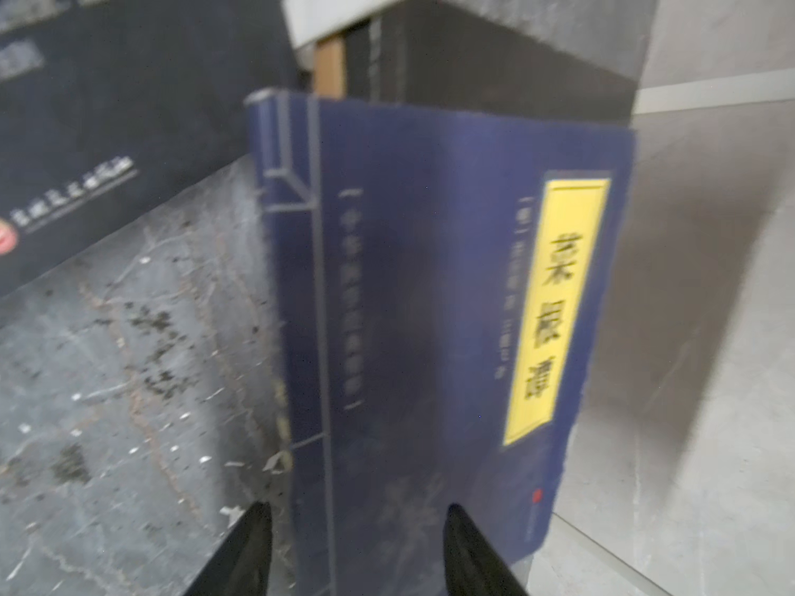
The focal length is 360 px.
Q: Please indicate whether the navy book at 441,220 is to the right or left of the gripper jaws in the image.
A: right
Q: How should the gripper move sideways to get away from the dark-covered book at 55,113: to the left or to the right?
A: right
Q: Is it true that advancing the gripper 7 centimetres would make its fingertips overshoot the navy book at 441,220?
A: Yes.
